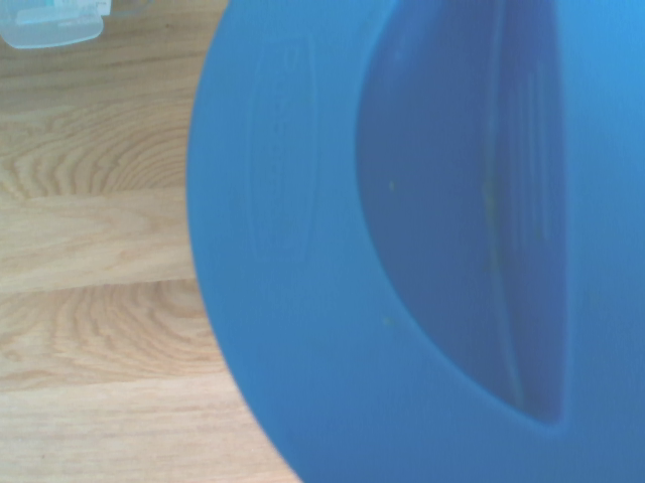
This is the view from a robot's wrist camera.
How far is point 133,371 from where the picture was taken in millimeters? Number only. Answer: 321
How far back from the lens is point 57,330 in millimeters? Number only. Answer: 323
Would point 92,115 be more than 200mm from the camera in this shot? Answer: yes
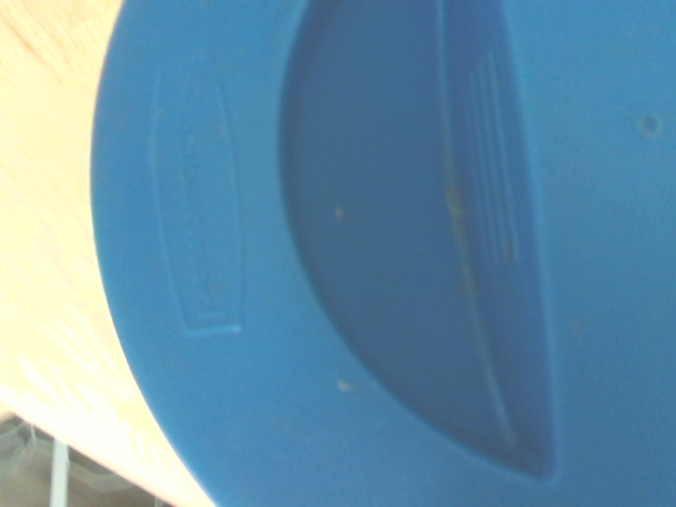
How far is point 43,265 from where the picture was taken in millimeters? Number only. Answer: 379
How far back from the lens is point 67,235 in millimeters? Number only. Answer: 368
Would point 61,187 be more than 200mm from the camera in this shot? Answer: yes
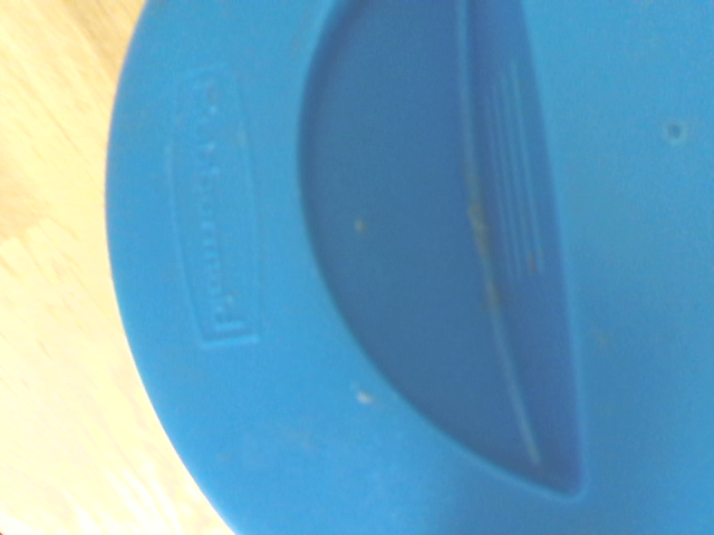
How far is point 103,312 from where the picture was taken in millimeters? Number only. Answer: 360
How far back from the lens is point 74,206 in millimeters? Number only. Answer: 333
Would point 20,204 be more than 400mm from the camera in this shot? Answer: no
